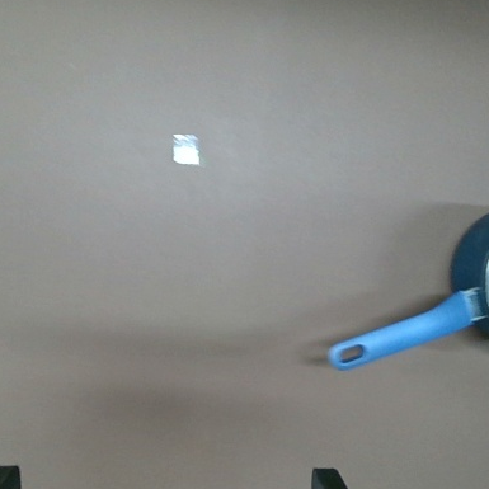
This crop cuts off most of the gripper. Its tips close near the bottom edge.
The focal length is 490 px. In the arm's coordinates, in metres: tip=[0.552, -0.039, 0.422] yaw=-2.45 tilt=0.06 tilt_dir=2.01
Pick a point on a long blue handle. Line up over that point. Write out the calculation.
Long blue handle: at (454, 314)
Going straight down, the gripper lands at: (196, 290)
Error right in the image ≈ 0.267 m
Error up in the image ≈ -0.018 m
Image right, in the arm's axes = (cos(yaw), sin(yaw)) = (cos(-2.45), sin(-2.45)) = (-0.770, -0.638)
Image up, in the arm's axes = (-sin(yaw), cos(yaw)) = (0.638, -0.770)
Move = error right × image right + error up × image up = 0.267 × (-0.770, -0.638) + (-0.018) × (0.638, -0.770) = (-0.217, -0.156) m
New position = tip + move = (0.552, -0.039) + (-0.217, -0.156) = (0.335, -0.195) m
Length of the move = √((-0.217)² + (-0.156)²) = 0.267 m
Lined up before the move (within 0.02 m)? 0.267 ≥ 0.02, so no
